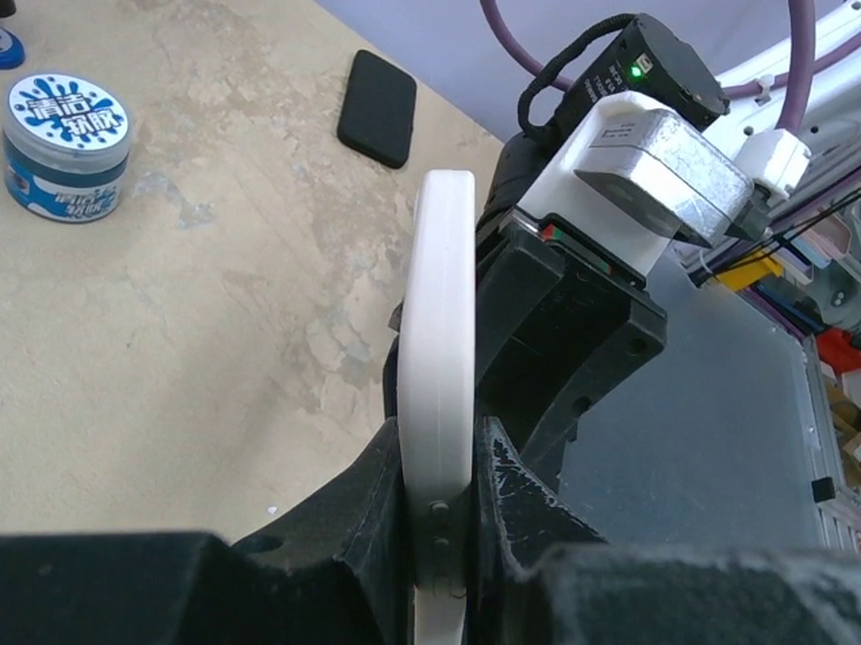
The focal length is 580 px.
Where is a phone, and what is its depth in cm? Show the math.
Pixel: (376, 118)
Opposite edges: (343, 101), (413, 117)
Apparent size = √((413 − 343)² + (117 − 101)²) = 72 px
Actual size ≈ 7.8 cm
Depth = focal length × actual size / apparent size = 580 × 7.8 / 72 = 62.8 cm
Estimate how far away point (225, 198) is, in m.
0.459
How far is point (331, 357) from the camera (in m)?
0.445
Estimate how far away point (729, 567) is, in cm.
3.2
